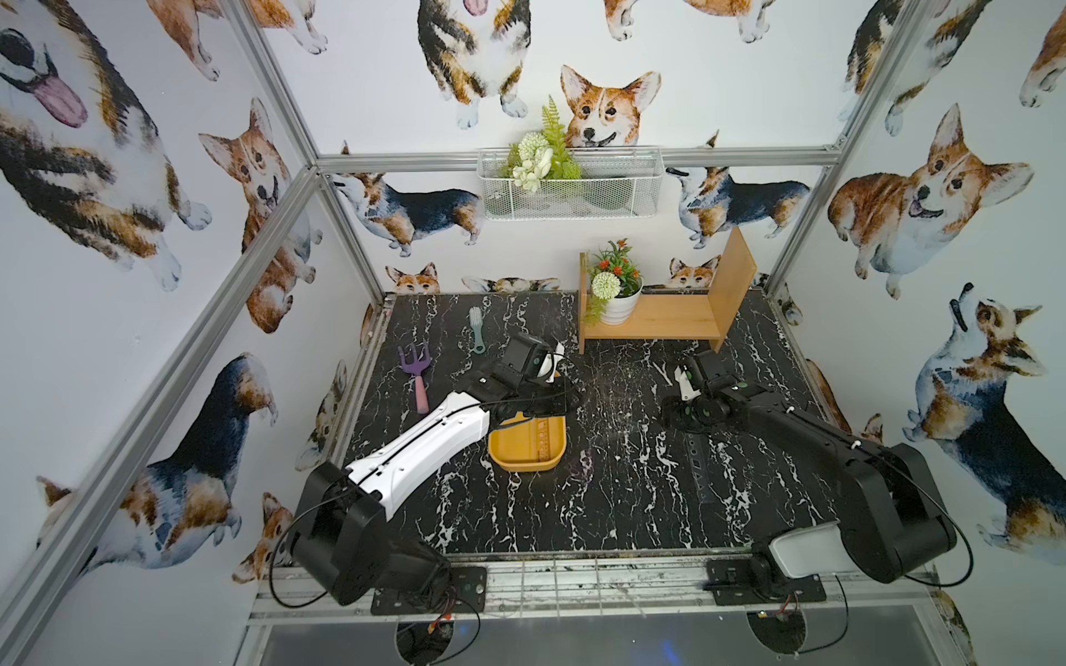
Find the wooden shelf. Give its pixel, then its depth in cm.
(657, 316), 107.9 cm
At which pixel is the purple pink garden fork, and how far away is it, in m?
(417, 364), 1.081 m
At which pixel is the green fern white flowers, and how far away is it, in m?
(538, 157), 0.803 m
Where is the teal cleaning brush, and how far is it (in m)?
(476, 314), 1.180 m
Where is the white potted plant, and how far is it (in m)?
(619, 308), 0.988 m
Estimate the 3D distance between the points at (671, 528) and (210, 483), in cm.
80.4
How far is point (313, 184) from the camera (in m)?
0.928
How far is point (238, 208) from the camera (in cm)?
74.6
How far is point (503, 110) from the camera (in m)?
0.883
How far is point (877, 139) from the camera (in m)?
0.875
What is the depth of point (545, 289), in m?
1.267
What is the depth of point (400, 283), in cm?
124.9
